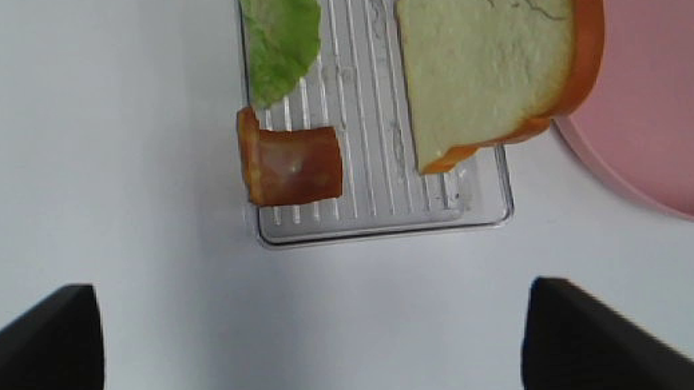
[request] What is the vertical displacement of the crust near <589, 19> from the gripper axis in the gripper's own frame? Answer in a sentence.
[reply] Measured in the wrist cam image, the crust near <589, 19>'s vertical distance from the end effector's aim line is 2.8 centimetres up.
[request] I'm aiming for the crust near <589, 19>: left or right from here? Answer in a sentence.
[reply] Compared with the jaws, the crust near <589, 19> is off to the right.
[request] Is the crust near <589, 19> still farther away than 10 centimetres along the line the tool tip is pointing? Yes or no?
[reply] yes
